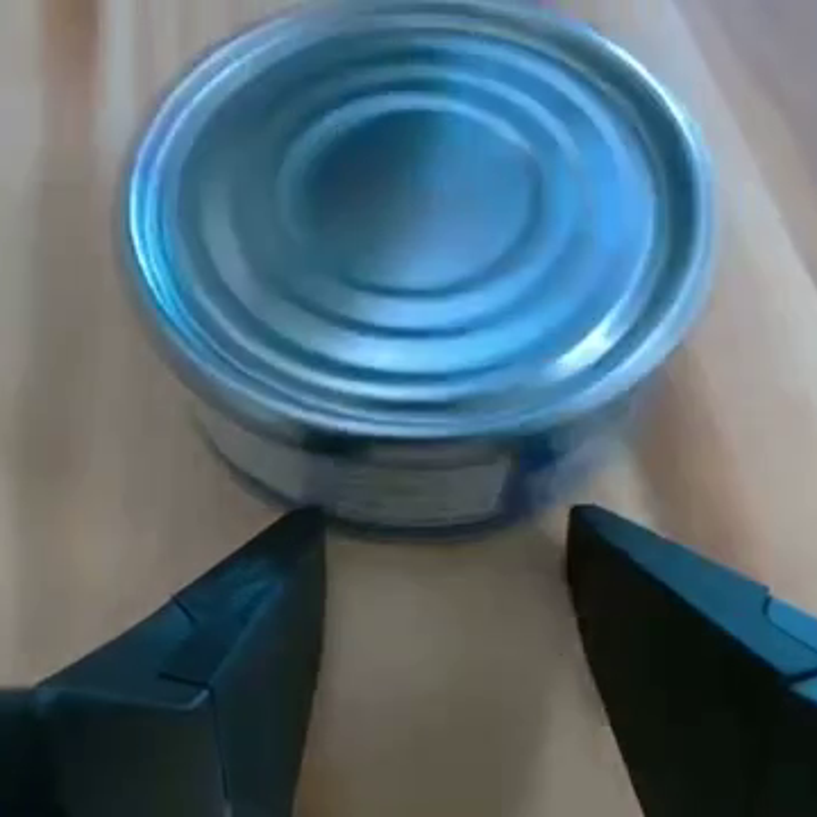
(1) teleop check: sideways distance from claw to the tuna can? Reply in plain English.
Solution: The arm's lateral step to align the jaws with the tuna can is 0.7 cm to the left.
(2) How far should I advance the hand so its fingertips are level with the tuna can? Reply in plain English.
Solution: The approach-axis offset between the TCP and the tuna can is 0.8 cm.
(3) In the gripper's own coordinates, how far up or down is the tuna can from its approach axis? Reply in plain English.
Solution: Relative to where the jaws point in the wrist view, the tuna can is 4.4 cm up.
